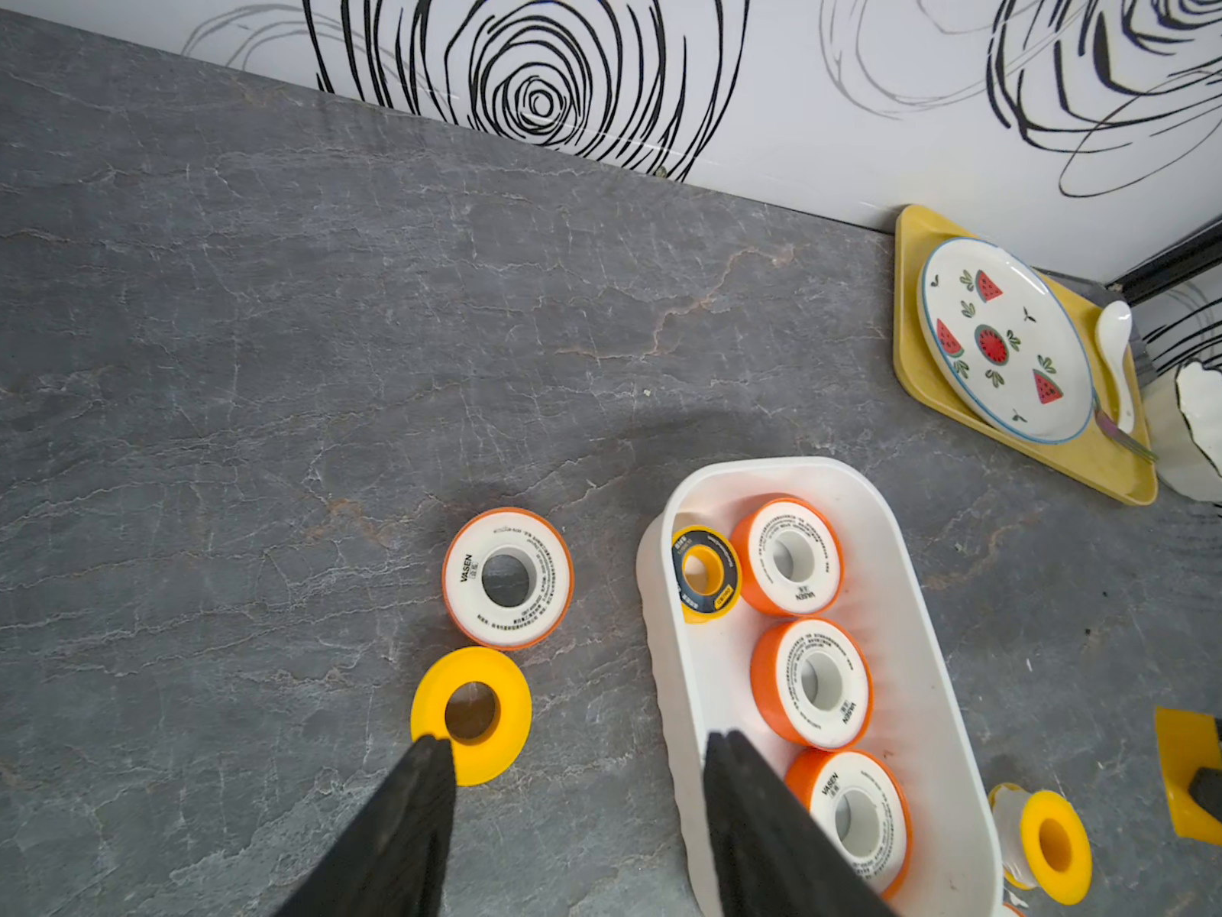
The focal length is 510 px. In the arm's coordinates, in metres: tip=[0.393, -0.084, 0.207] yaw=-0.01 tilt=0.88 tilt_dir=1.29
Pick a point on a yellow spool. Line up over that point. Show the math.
Yellow spool: at (488, 753)
Spot straight below the gripper: (463, 704)
Gap right in the image ~ 0.011 m
Gap up in the image ~ -0.020 m
Image right, in the arm's axes = (cos(yaw), sin(yaw)) = (cos(-0.01), sin(-0.01)) = (1.000, -0.010)
Image up, in the arm's axes = (-sin(yaw), cos(yaw)) = (0.010, 1.000)
Move = gap right * image right + gap up * image up = 0.011 * (1.000, -0.010) + (-0.020) * (0.010, 1.000) = (0.011, -0.020) m
New position = tip + move = (0.393, -0.084) + (0.011, -0.020) = (0.404, -0.104) m
Distance to move = sqrt(0.011**2 + (-0.020)**2) = 0.023 m
Lined up before the move (within 0.02 m)? 0.023 >= 0.02, so no
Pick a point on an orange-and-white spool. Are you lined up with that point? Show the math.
Orange-and-white spool: at (783, 539)
Spot straight below the gripper: (463, 704)
Gap right in the image ~ 0.203 m
Gap up in the image ~ 0.092 m
Image right, in the arm's axes = (cos(yaw), sin(yaw)) = (cos(-0.01), sin(-0.01)) = (1.000, -0.010)
Image up, in the arm's axes = (-sin(yaw), cos(yaw)) = (0.010, 1.000)
Move = gap right * image right + gap up * image up = 0.203 * (1.000, -0.010) + 0.092 * (0.010, 1.000) = (0.204, 0.090) m
New position = tip + move = (0.393, -0.084) + (0.204, 0.090) = (0.597, 0.006) m
Distance to move = sqrt(0.204**2 + 0.090**2) = 0.223 m
Lined up (within 0.02 m)? 0.223 >= 0.02, so no
